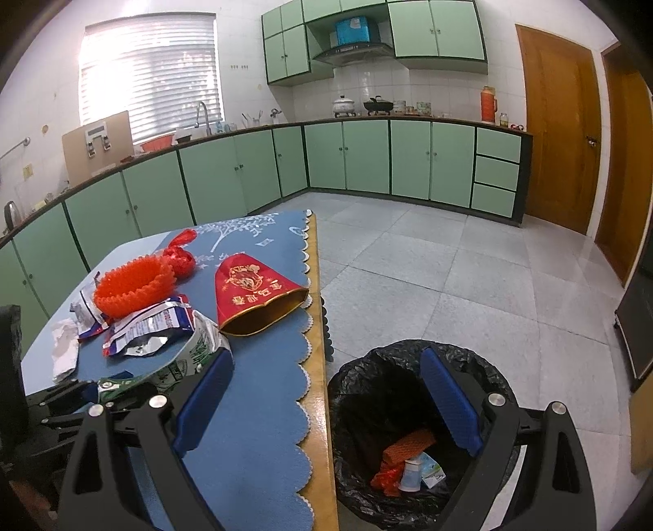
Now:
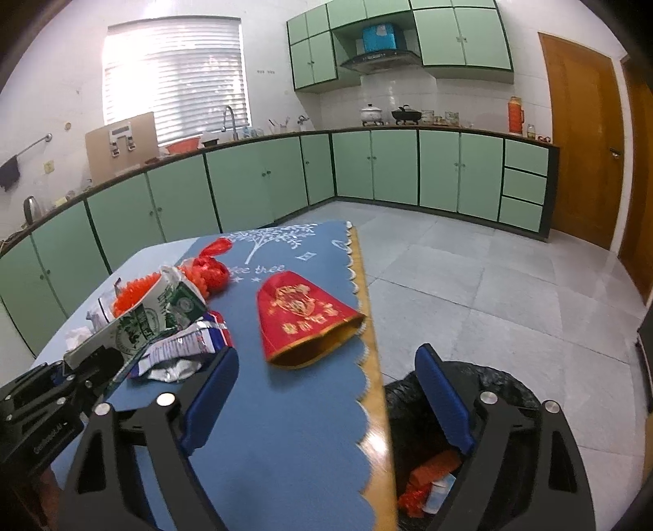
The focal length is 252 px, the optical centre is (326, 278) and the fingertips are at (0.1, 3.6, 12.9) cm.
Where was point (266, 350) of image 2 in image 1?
[219, 319]
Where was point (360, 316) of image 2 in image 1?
[304, 290]
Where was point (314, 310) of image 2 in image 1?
[261, 285]
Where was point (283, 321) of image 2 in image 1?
[234, 295]
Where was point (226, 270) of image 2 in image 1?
[192, 258]
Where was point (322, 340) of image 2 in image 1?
[268, 311]
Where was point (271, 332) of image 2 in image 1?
[223, 305]
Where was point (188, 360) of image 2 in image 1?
[158, 336]
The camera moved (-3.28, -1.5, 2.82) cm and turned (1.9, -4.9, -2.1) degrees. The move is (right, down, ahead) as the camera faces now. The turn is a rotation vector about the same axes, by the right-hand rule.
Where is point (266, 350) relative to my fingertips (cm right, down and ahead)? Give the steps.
Same point in image 1: (219, 319)
Lens distortion: small
Corrected for the turn = (219, 319) rotated by (-1.9, 4.9, 2.1) degrees = (242, 323)
Disparity in y = 323 − 350 = -27 px
Pixels from centre = 323 − 278 = 45 px
Depth = (focal length × move down − pixels from centre × move ahead) / disparity = (252 × (-1.5) − 45 × 2.82) / (-27) = (-378 − 126.9) / (-27) = -504.9 / (-27) = 18.7 cm
Right of the camera ≈ -4.7 cm
Down from the camera ≈ 5.6 cm
Offset = (right, down, depth) − fingertips = (-4.7, 5.6, 18.7) − (0.1, 3.6, 12.9) = (-4.8, 2.0, 5.8) cm
Between the fingers? no
